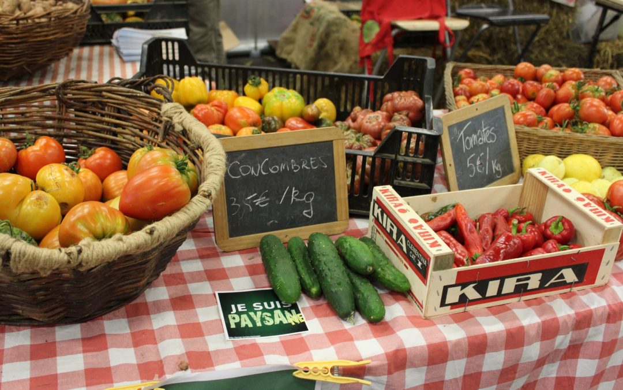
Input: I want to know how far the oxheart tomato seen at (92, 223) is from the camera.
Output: About 100.4 centimetres.
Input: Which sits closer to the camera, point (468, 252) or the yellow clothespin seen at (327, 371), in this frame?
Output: The yellow clothespin seen at (327, 371).
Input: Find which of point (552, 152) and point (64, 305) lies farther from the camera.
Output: Point (552, 152).
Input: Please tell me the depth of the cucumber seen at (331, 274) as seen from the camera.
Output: About 115.7 centimetres.
